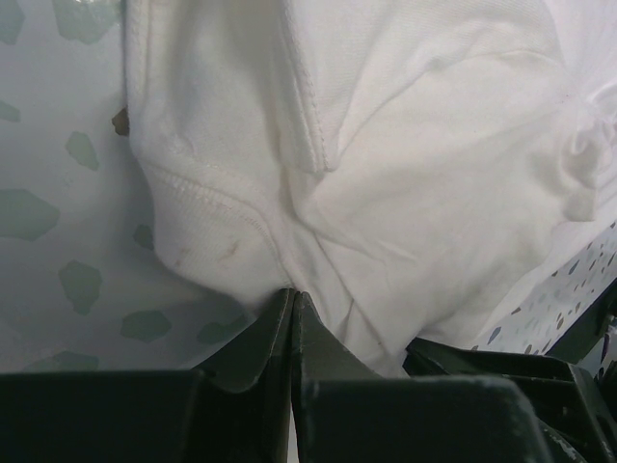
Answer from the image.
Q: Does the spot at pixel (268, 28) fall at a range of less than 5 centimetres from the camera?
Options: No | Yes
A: No
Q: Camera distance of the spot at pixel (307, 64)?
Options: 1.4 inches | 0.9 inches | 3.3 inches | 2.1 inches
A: 3.3 inches
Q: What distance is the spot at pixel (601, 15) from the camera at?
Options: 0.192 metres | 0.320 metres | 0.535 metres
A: 0.192 metres
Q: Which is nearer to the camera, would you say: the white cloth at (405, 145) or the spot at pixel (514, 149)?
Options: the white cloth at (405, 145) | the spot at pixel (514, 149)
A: the white cloth at (405, 145)
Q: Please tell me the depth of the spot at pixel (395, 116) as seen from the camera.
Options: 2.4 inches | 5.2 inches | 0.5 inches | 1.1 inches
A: 5.2 inches
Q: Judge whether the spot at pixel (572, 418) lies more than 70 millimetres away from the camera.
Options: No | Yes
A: Yes
